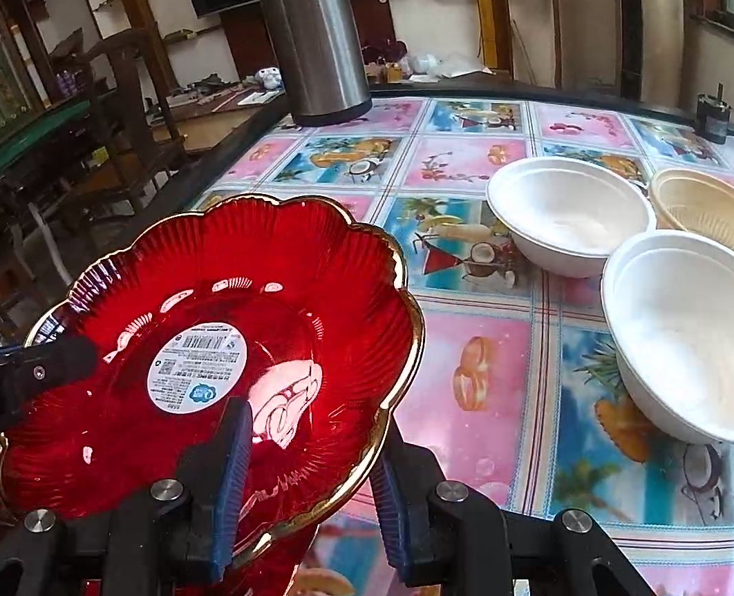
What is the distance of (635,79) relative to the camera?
1.501m

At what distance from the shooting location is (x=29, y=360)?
112 millimetres

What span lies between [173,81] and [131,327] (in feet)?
10.135

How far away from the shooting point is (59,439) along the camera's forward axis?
12.3 cm

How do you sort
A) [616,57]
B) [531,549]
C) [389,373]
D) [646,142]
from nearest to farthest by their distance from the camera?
[531,549] < [389,373] < [646,142] < [616,57]

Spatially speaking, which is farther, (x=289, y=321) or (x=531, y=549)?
(x=289, y=321)

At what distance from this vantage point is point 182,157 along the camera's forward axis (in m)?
1.520

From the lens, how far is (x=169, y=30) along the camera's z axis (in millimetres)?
2248

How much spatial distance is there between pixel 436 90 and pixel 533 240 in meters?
0.471

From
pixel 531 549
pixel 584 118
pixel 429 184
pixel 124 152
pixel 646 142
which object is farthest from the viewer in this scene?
pixel 124 152

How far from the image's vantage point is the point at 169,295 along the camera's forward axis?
171 millimetres

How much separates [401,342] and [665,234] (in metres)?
0.223

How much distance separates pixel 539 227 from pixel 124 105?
1.371 m

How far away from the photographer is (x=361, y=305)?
0.463 feet

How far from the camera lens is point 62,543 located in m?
0.053

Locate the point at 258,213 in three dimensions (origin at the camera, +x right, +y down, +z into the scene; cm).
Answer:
(-4.4, -3.5, 17.0)

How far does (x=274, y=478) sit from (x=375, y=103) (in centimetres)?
61.0

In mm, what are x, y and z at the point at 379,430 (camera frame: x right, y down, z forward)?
(3, 31, 98)

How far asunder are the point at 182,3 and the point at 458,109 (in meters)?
2.596

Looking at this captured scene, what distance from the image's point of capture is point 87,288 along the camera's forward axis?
15.8 centimetres

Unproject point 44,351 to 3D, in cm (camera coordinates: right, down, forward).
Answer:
(-11.6, 1.9, 12.2)

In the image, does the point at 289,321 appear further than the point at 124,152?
No

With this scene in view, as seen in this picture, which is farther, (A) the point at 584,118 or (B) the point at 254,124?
(B) the point at 254,124
